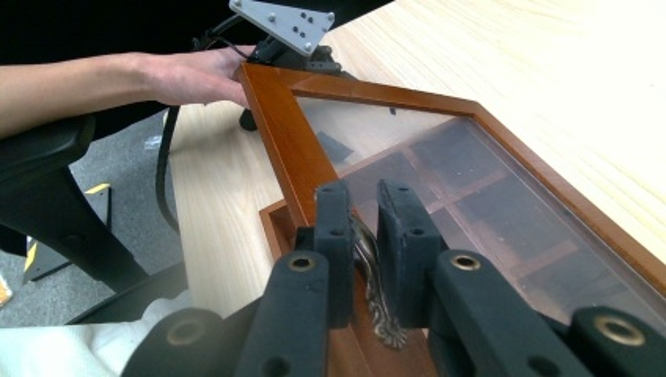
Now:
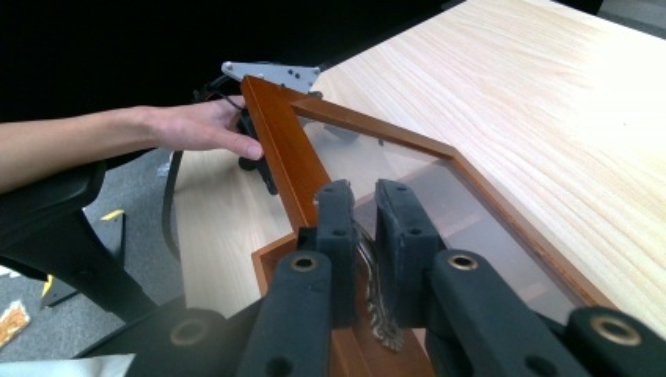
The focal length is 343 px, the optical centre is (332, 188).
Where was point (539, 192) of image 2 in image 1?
[562, 153]
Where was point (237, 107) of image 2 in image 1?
[243, 55]
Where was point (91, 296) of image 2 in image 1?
[80, 264]
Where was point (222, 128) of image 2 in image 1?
[225, 77]
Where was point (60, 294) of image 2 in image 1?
[43, 269]
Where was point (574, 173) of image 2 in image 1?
[598, 134]
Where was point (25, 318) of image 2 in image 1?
[7, 292]
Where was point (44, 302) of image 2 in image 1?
[27, 277]
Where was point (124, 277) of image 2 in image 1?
[115, 244]
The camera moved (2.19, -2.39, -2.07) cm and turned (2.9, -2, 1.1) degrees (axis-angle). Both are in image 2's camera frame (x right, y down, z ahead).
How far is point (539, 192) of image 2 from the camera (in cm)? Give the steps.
In image 1: (562, 153)
Lens distortion: small
Corrected for the turn = (562, 153) rotated by (-2.9, 2, -1.1) degrees = (578, 165)
Parallax in x = 578 - 539 = 39 px
Pixels from centre = 578 - 332 = 246 px
Depth = (focal length * move right - pixels from centre * move ahead) / parallax = (343 * 2.19 - 246 * (-2.07)) / 39 = (751.17 - (-509.22)) / 39 = 1260.39 / 39 = 32.3 cm
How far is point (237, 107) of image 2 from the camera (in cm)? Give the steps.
In image 1: (243, 55)
Lens distortion: small
Corrected for the turn = (243, 55) rotated by (-2.9, 2, -1.1) degrees = (255, 77)
Parallax in y = 77 - 107 = -30 px
Pixels from centre = 77 - 188 = -111 px
Depth = (focal length * move down - pixels from centre * move ahead) / parallax = (343 * (-2.39) - (-111) * (-2.07)) / (-30) = (-819.77 - 229.77) / (-30) = -1049.54 / (-30) = 35.0 cm
